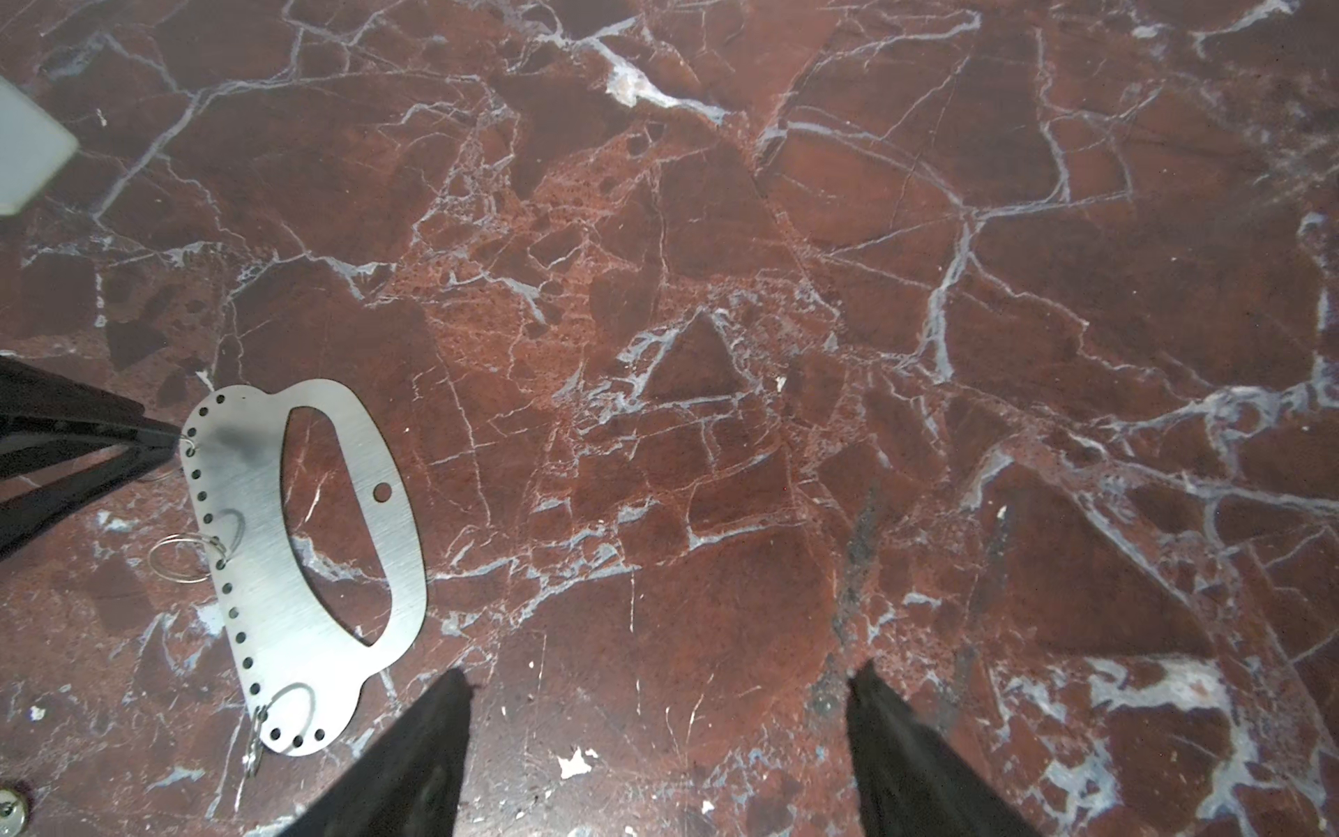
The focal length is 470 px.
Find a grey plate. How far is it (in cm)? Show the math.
Pixel: (304, 664)
Endpoints: (272, 394), (355, 707)
Span in pixels = √((355 − 272)² + (707 − 394)²) = 324 px
Actual span ≈ 13.3 cm
Depth = focal length × actual span / span in pixels = 470 × 13.3 / 324 = 19.3 cm
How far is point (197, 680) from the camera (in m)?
0.191
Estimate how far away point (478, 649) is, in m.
0.190
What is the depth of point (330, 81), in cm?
25.1
